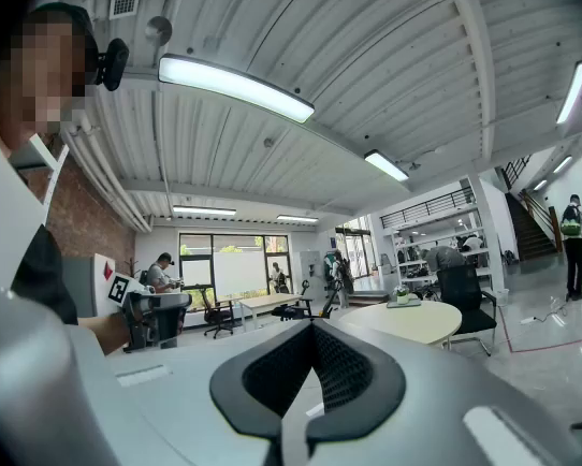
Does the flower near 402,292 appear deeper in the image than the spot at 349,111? no
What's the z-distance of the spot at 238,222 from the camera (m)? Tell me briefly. About 4.82 m.
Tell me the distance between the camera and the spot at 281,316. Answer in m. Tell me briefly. Close to 2.90 m.
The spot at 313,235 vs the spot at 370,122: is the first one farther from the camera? yes
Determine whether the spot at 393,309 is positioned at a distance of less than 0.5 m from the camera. no
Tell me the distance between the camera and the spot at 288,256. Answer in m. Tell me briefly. It's roughly 5.75 m from the lens.
